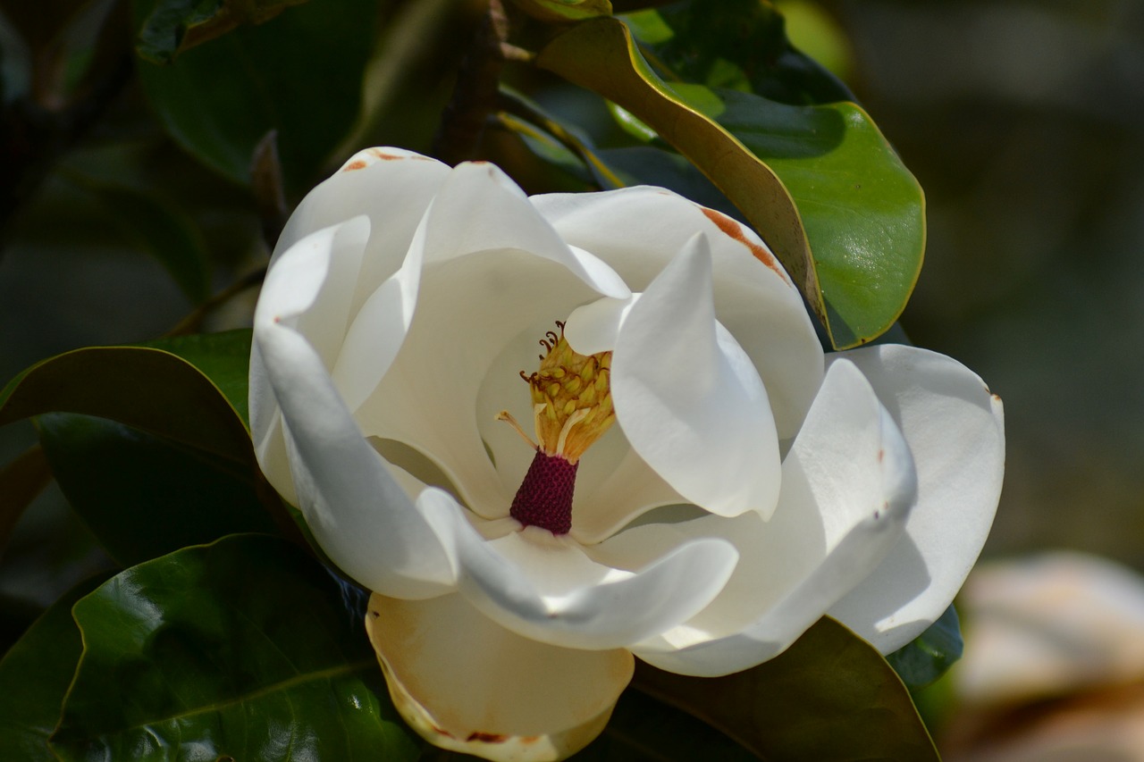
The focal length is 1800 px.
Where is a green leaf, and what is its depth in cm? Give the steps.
Pixel: (777, 176)
Edge pixels: (578, 25), (914, 280)
Span in the image = sqrt((914 - 578)**2 + (280 - 25)**2) = 422 px
Actual span ~ 11.0 cm
Depth = focal length * actual span / span in the image = 1800 * 11.0 / 422 = 46.9 cm
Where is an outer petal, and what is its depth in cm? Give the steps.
Pixel: (336, 442)
Edge pixels: (278, 263), (391, 593)
Span in the image = sqrt((391 - 278)**2 + (593 - 263)**2) = 349 px
Actual span ~ 7.7 cm
Depth = focal length * actual span / span in the image = 1800 * 7.7 / 349 = 39.7 cm
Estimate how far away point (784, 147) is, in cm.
49.7
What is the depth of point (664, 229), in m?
0.442
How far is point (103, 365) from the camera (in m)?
0.464
